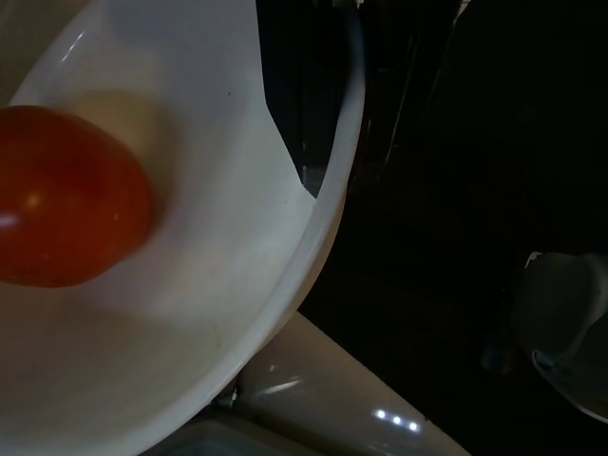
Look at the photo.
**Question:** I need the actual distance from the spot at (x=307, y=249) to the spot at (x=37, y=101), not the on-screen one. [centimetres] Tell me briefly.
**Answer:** The estimated distance from the spot at (x=37, y=101) to the spot at (x=307, y=249) is 17.7 centimetres.

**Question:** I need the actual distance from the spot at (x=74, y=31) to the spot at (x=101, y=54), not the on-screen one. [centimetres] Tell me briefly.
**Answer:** The estimated distance from the spot at (x=101, y=54) to the spot at (x=74, y=31) is 1.5 centimetres.

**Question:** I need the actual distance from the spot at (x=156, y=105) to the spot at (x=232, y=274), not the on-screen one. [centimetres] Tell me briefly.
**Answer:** The estimated distance from the spot at (x=232, y=274) to the spot at (x=156, y=105) is 8.5 centimetres.

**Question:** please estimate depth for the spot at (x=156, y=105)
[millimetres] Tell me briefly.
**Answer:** The distance between the lens and the spot at (x=156, y=105) is 160 millimetres.

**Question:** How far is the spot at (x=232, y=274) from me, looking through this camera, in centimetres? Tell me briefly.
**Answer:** The camera is separated from the spot at (x=232, y=274) by 12.1 centimetres.

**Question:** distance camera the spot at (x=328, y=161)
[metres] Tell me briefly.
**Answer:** Relative to the camera, the spot at (x=328, y=161) sits at a depth of 0.072 metres.

